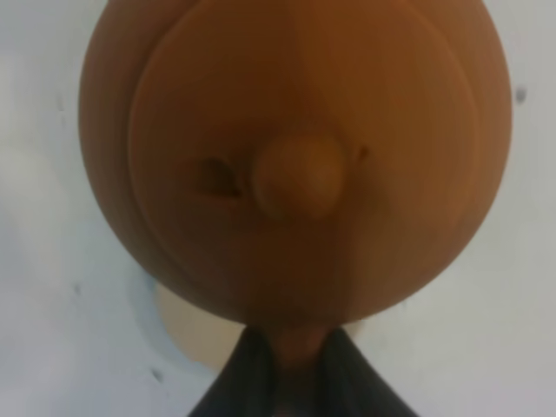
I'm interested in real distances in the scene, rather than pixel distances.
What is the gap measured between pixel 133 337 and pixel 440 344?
178mm

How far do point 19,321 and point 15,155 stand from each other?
0.100 metres

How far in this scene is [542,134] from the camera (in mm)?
265

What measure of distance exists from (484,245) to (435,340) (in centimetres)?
6.1

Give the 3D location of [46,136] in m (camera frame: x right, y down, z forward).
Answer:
(-0.125, -0.040, 0.282)

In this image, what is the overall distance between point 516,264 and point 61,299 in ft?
0.839

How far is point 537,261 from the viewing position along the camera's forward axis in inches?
11.19

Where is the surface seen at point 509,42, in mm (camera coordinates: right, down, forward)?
(109, -82, 255)

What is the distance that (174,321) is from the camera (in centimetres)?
30.8

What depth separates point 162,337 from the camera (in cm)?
31.1

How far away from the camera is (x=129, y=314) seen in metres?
0.308

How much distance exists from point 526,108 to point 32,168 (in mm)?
258

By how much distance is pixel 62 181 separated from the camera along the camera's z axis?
0.288m

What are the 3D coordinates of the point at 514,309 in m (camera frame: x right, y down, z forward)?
(0.128, 0.054, 0.293)

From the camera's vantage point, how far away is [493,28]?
251 mm

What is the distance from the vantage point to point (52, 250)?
0.984ft

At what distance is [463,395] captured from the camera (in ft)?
1.019

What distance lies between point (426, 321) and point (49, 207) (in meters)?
0.219
